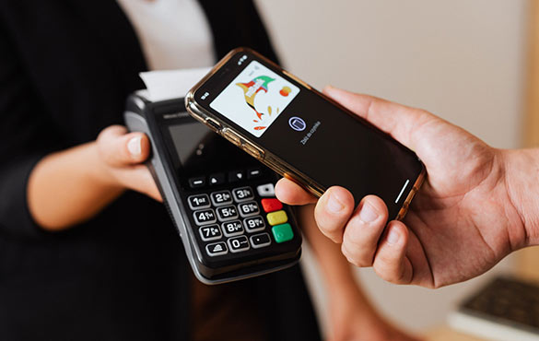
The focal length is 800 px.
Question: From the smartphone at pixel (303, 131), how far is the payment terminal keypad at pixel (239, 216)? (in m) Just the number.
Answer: 0.063

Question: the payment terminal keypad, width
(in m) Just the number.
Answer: 0.055

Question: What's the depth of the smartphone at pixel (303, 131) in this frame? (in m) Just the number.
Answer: 0.467

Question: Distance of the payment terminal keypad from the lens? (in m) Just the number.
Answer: 0.453

